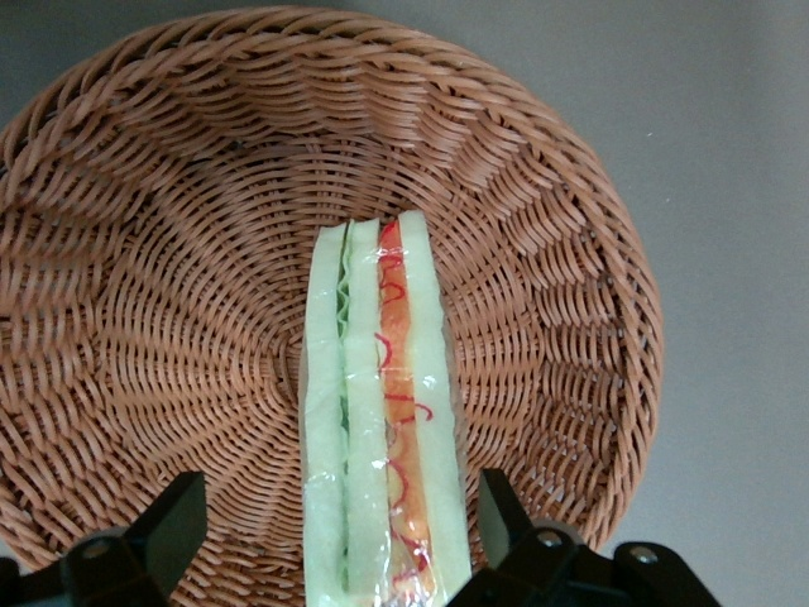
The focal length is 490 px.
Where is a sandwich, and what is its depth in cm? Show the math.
Location: (377, 417)
Edges: (301, 411), (455, 408)
Size in the image = √((455 - 301)² + (411 - 408)²) = 154 px
Physical size ≈ 5.2 cm
Distance from the camera = focal length × physical size / size in the image = 490 × 5.2 / 154 = 16.5 cm
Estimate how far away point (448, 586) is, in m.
0.137
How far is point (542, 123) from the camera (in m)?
0.183
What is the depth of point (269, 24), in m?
0.170
